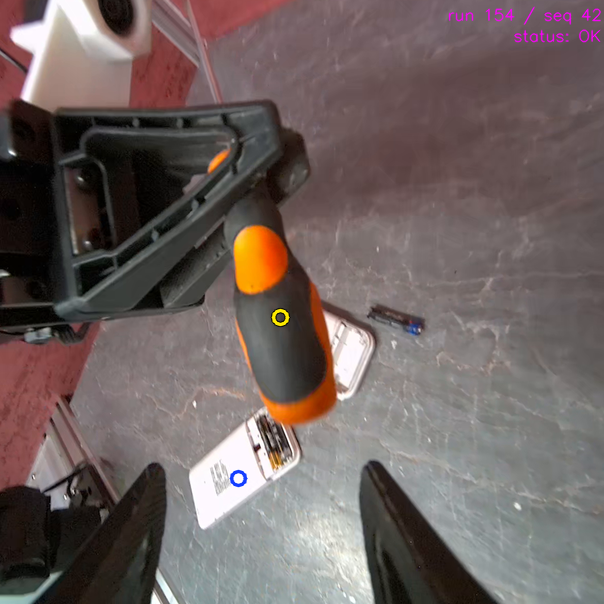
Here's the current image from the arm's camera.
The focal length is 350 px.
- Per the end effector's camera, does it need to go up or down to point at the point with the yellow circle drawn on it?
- Up, as the camera sees it.
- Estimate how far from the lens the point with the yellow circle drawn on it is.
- I'd estimate 9.0 cm.
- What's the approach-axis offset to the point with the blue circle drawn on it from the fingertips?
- 14.7 cm more.
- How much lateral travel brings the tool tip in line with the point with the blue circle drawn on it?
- It's 1.4 cm left.
